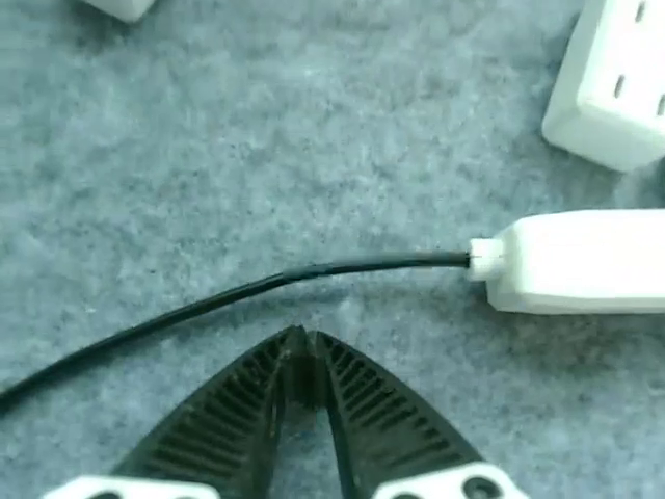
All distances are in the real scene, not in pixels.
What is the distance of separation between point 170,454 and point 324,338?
45 mm

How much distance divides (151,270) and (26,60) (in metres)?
0.07

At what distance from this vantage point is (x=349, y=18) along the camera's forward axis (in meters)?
0.14

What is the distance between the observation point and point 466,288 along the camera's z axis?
0.13 meters

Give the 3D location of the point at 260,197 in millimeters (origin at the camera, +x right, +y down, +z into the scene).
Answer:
(-23, -14, 128)

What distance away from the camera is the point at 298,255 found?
0.12 meters

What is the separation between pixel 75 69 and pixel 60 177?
3.2 centimetres

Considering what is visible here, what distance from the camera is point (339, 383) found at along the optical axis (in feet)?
0.32

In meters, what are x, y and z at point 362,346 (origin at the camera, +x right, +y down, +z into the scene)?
(0.005, 0.025, 0.122)

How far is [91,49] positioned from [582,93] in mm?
133

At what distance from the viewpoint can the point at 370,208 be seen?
0.423ft

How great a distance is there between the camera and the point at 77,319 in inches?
4.68

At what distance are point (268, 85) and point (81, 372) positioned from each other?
91 millimetres

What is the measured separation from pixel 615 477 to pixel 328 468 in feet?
0.24

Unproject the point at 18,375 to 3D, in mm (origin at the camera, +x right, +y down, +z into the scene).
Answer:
(-80, 31, 116)

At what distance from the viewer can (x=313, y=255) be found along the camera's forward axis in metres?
0.12

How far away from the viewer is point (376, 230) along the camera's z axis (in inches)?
5.03

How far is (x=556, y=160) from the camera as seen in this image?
0.14 metres
